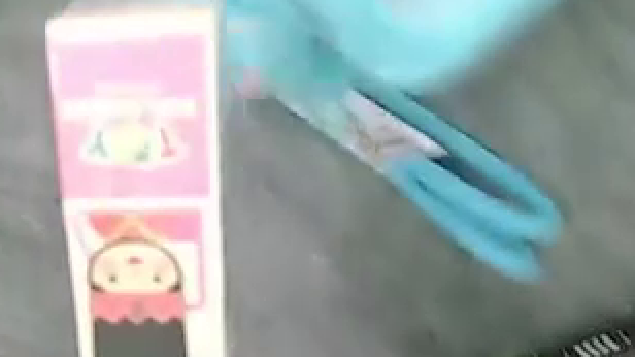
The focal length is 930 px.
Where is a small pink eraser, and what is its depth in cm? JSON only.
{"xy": [135, 60], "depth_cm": 10.2}
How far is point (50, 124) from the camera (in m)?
0.223
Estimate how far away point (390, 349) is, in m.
0.249
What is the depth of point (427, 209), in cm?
23.6
